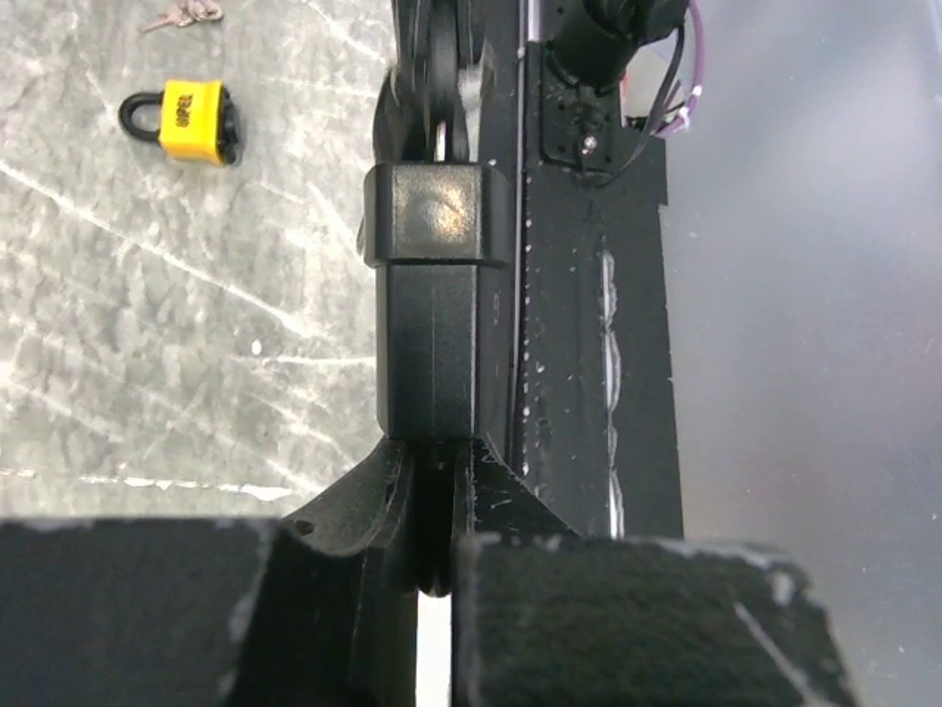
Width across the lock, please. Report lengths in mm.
46
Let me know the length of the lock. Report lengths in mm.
73
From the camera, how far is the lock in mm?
351
